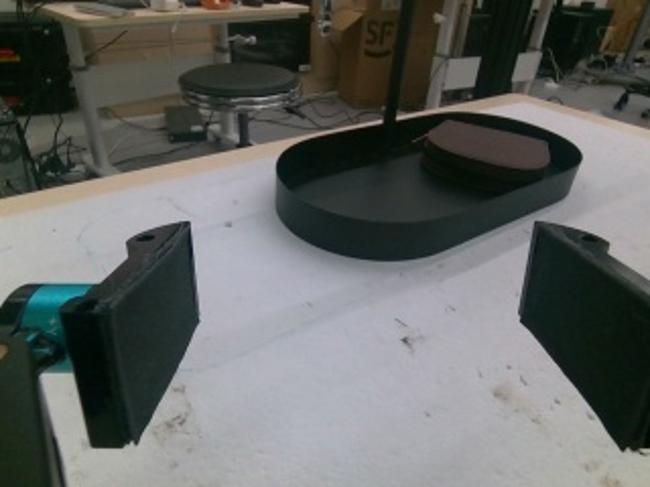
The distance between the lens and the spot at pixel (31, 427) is 48 millimetres.
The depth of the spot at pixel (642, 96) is 3304 millimetres.
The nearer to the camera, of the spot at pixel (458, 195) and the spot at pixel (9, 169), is the spot at pixel (458, 195).
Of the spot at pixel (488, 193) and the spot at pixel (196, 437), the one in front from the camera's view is the spot at pixel (196, 437).
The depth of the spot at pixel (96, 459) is 171 millimetres.
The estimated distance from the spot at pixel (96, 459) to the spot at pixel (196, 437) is 38 millimetres.
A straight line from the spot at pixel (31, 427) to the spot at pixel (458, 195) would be 365 millimetres long.
